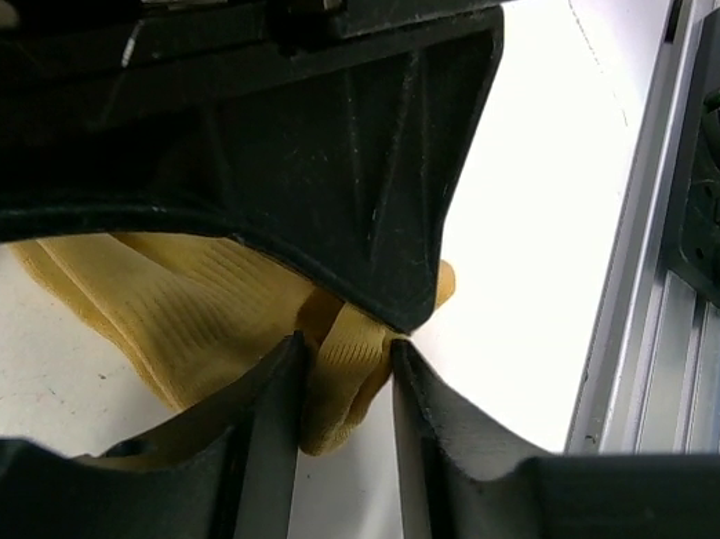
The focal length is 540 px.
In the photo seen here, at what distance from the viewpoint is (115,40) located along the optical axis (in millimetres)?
52

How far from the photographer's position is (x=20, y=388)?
133 millimetres

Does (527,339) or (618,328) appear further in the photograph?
(618,328)

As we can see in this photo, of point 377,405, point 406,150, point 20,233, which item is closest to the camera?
point 20,233

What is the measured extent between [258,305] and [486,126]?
0.437ft

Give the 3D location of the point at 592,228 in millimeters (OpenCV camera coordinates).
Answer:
(106, -19, 244)

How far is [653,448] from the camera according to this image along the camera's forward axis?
22.0 centimetres

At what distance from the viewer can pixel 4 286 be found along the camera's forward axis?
0.14 metres

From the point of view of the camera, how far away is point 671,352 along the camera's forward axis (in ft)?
0.79

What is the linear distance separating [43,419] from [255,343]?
0.06 m

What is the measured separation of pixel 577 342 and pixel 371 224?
149mm

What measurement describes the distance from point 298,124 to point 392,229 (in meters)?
0.04

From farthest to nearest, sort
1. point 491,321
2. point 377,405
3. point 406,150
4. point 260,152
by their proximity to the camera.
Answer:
point 491,321 > point 377,405 > point 406,150 > point 260,152

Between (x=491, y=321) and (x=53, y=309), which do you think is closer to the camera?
(x=53, y=309)

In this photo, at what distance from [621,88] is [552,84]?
0.175 feet

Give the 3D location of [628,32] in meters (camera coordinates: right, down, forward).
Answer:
(0.151, -0.134, 0.303)

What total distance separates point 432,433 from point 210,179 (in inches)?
1.92

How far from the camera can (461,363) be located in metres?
0.19

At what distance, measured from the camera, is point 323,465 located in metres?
0.16

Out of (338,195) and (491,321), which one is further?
(491,321)

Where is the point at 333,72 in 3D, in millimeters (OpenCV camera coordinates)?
(-4, -29, 79)

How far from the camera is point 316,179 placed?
89 mm

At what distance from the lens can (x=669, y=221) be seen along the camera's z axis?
0.26 m
